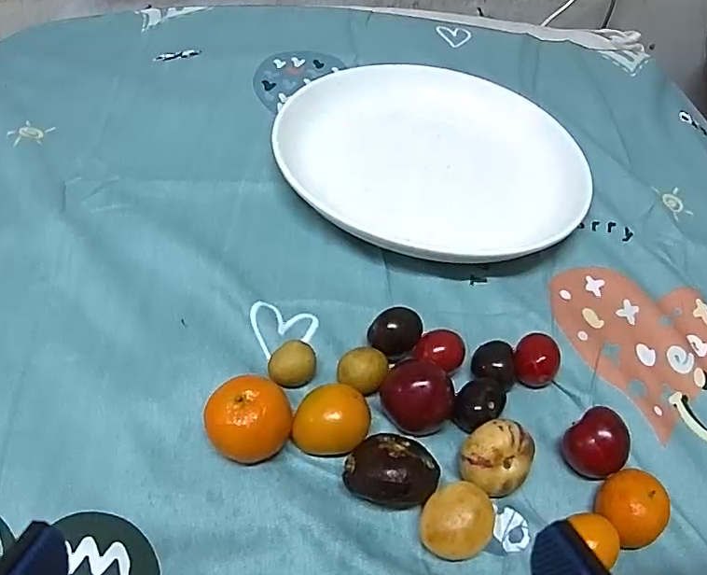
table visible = true
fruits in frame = true
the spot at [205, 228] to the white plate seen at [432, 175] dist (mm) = 184
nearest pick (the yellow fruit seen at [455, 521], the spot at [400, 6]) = yellow fruit seen at [455, 521]
